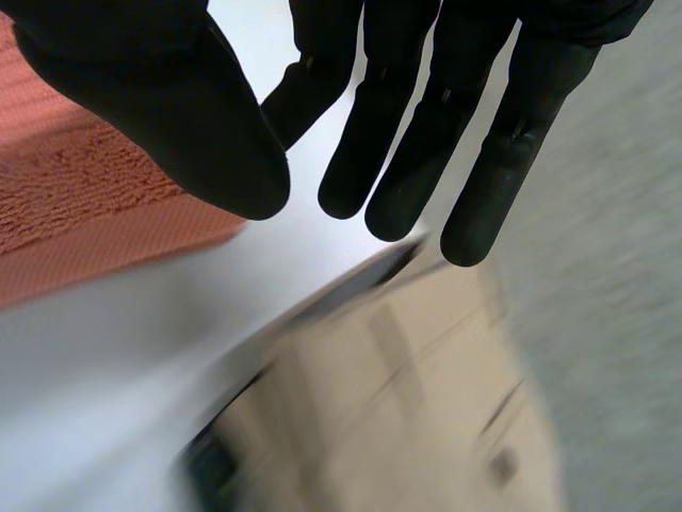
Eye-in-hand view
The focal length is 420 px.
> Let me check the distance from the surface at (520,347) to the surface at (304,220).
About 16.4in.
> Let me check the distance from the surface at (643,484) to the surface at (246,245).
About 26.7in.
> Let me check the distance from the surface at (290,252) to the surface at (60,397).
About 8.3in.
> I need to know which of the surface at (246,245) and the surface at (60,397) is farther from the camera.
The surface at (246,245).
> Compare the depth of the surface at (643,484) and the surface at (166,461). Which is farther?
The surface at (643,484).
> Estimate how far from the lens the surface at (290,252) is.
About 14.9in.
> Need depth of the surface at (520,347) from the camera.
About 24.8in.
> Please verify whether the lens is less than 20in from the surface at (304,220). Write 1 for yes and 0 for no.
1
